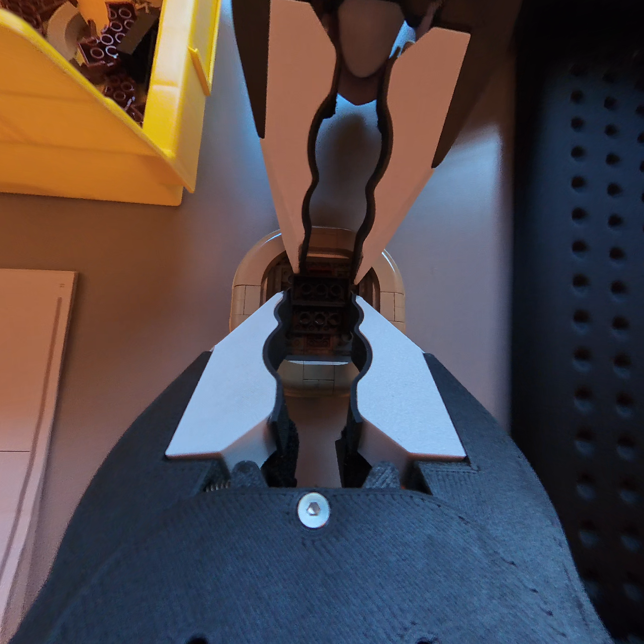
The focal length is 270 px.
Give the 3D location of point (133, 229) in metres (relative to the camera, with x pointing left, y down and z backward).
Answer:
(0.114, -0.056, -0.163)

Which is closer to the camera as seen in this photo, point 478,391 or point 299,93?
point 299,93

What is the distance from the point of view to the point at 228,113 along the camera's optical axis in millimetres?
181

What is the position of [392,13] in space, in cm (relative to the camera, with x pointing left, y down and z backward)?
(-2.7, -11.9, -10.4)

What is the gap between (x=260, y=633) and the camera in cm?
3.8

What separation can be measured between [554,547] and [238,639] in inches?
2.15

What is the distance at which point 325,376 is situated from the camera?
139mm

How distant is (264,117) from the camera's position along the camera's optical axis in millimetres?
107

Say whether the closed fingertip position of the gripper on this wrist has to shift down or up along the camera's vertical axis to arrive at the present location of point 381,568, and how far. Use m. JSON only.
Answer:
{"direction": "down", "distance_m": 0.054}

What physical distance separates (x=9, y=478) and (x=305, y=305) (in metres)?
0.173

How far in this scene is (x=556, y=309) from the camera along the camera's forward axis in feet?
0.511

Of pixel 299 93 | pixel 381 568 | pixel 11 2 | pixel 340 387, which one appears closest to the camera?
pixel 381 568

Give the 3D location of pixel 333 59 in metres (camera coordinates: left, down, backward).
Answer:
(-0.004, -0.094, -0.097)

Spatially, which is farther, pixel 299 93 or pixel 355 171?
pixel 355 171

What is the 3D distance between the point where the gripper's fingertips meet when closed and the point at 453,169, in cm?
13.4

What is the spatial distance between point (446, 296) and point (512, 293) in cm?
4.5

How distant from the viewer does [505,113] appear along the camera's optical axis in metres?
0.198

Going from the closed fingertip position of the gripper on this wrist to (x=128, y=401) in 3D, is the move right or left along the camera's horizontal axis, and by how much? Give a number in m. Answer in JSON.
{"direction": "left", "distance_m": 0.105}

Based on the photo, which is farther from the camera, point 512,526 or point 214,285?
point 214,285

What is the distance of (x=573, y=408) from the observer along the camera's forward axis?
14.6cm

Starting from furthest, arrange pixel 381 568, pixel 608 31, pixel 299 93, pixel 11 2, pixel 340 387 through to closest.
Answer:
pixel 608 31
pixel 11 2
pixel 340 387
pixel 299 93
pixel 381 568

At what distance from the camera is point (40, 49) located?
2.85 inches

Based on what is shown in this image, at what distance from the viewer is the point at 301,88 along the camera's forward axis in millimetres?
102

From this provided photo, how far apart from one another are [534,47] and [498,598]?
31.0cm

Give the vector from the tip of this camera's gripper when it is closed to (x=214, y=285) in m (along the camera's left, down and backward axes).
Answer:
(0.064, -0.008, -0.009)

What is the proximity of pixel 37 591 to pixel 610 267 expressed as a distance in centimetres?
35.2
